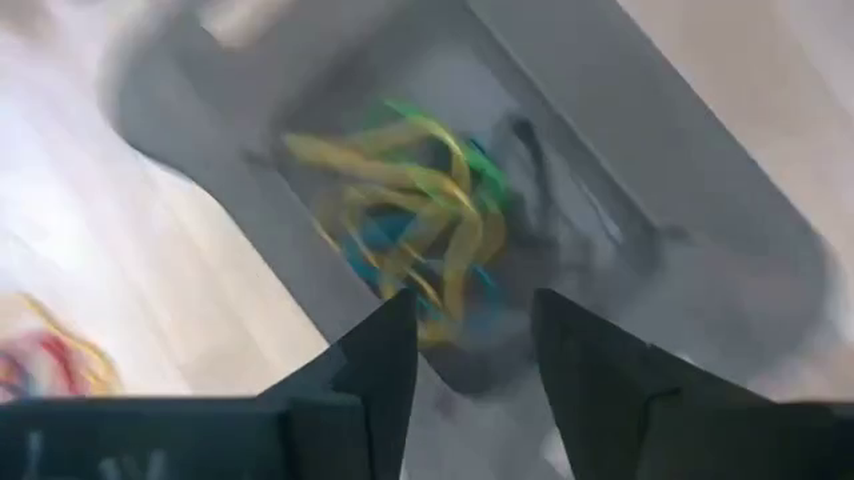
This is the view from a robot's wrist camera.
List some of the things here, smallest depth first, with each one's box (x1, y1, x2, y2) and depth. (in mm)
- gray plastic tray: [112, 0, 833, 480], 189 mm
- green rubber band: [384, 100, 508, 205], 192 mm
- blue rubber band: [342, 215, 502, 331], 202 mm
- yellow rubber band: [19, 293, 120, 395], 237 mm
- blue rubber band: [0, 351, 37, 397], 244 mm

